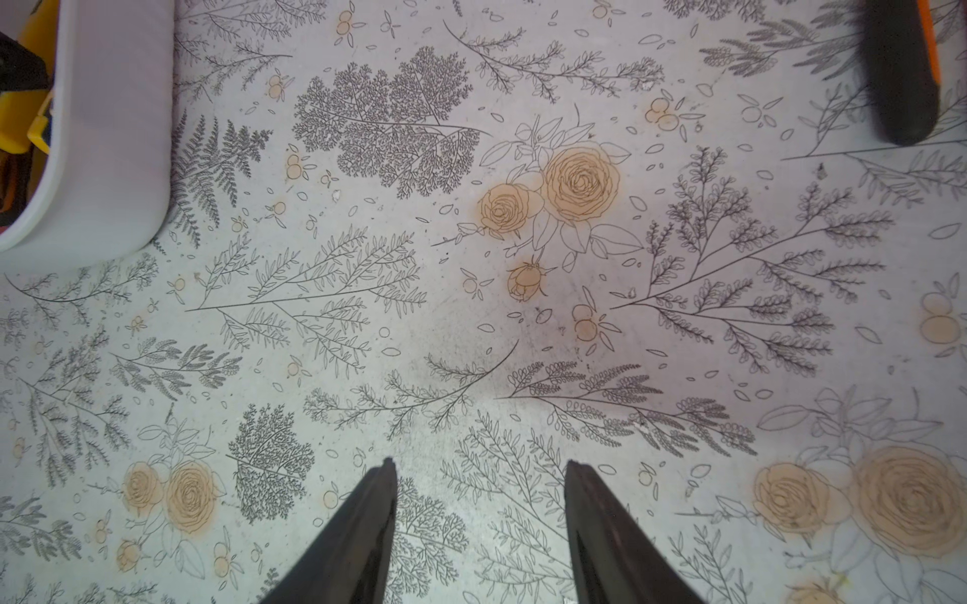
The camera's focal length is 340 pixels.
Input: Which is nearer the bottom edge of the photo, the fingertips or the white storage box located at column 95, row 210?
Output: The fingertips are nearer the bottom of the photo than the white storage box located at column 95, row 210.
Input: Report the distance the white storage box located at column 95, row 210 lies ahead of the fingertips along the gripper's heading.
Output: To be level with the white storage box located at column 95, row 210, the gripper must still advance 13.9 centimeters.
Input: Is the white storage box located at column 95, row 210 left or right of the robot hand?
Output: For alignment with the white storage box located at column 95, row 210, the direction of travel is left.
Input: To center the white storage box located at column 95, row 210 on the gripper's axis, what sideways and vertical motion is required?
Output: Aligning the claw with the white storage box located at column 95, row 210 in the gripper's own frame takes 23.1 centimeters left and 4.0 centimeters up.
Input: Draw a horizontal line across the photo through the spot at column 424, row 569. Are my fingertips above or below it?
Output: The fingertips appear above the spot at column 424, row 569 in the photo.
